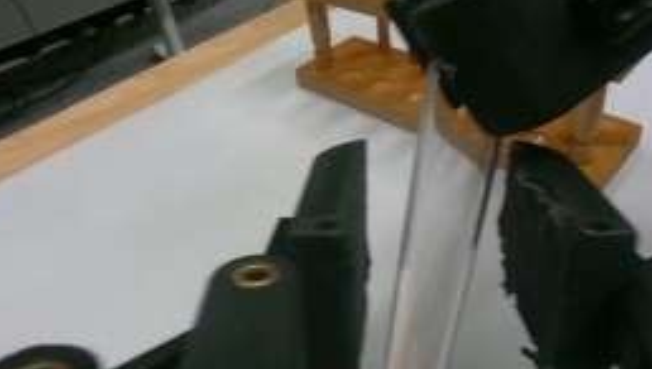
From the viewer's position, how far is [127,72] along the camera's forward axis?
1.907m

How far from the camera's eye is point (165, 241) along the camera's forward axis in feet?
1.062

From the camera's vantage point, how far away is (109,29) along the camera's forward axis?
2197 millimetres

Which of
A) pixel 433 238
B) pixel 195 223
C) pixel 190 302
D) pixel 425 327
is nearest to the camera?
pixel 433 238

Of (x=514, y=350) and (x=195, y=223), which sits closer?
(x=514, y=350)

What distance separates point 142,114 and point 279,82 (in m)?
0.107

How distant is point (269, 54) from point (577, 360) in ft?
1.441

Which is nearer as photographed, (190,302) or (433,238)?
(433,238)

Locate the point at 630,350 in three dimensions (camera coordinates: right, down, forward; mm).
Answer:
(39, 21, 67)

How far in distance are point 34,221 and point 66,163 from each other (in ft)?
0.192

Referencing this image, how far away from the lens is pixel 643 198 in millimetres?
286

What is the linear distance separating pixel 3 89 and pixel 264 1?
966 mm

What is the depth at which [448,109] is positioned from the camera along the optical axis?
0.268 feet

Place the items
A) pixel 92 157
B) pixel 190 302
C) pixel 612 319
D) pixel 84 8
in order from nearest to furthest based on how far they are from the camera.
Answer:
1. pixel 612 319
2. pixel 190 302
3. pixel 92 157
4. pixel 84 8

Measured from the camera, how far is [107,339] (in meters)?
0.277

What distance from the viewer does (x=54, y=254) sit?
0.331 meters

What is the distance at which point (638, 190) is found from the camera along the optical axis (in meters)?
0.291

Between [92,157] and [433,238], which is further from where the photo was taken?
[92,157]

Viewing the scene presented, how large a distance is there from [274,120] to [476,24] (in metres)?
0.336

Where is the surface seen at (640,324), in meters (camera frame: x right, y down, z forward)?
(0.038, 0.017, 0.063)

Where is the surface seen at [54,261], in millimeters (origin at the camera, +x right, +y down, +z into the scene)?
(-150, 43, 326)

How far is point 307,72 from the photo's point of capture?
42.0cm

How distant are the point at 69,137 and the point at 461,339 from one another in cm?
36.4
